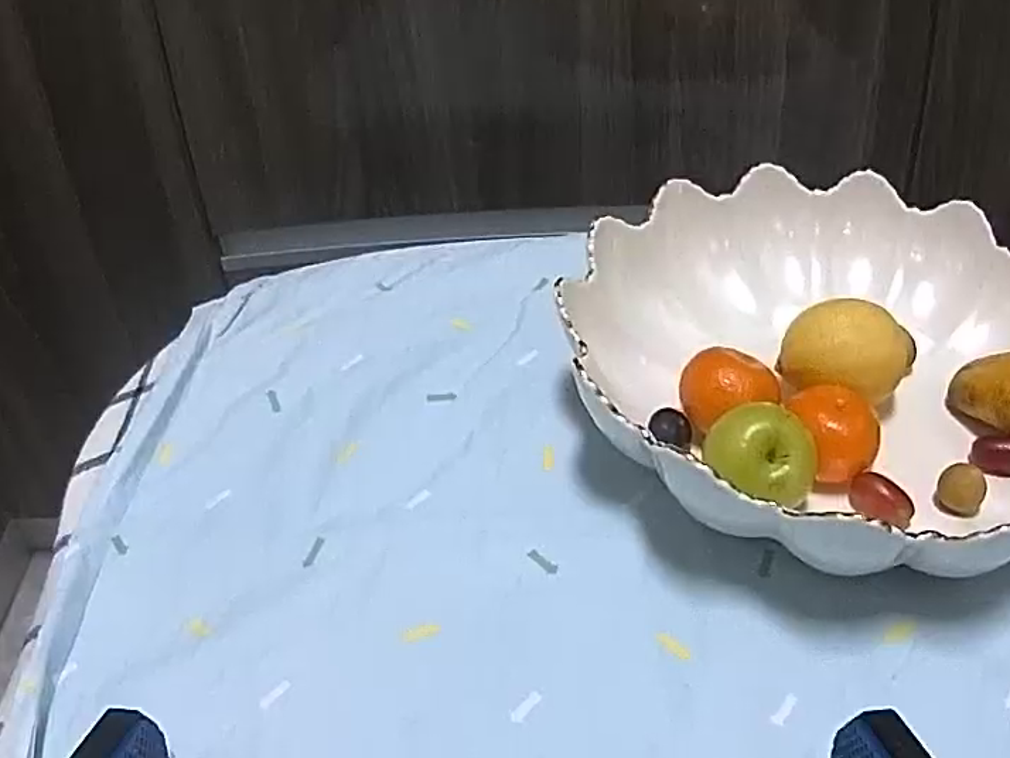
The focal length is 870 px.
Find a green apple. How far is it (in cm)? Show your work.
Pixel: (764, 451)
Edges: (713, 424), (813, 474)
Apparent span = √((813 − 713)² + (474 − 424)²) = 112 px
Physical span ≈ 4.6 cm
Distance from the camera = focal length × physical span / apparent span = 870 × 4.6 / 112 = 35.7 cm
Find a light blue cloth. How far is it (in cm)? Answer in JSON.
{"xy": [355, 553], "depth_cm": 37.1}
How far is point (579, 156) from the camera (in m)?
0.643
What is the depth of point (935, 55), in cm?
55.5
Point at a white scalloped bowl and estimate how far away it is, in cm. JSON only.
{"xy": [709, 272], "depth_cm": 46.1}
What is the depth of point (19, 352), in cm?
78.2
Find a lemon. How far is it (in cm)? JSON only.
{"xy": [850, 342], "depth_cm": 37.1}
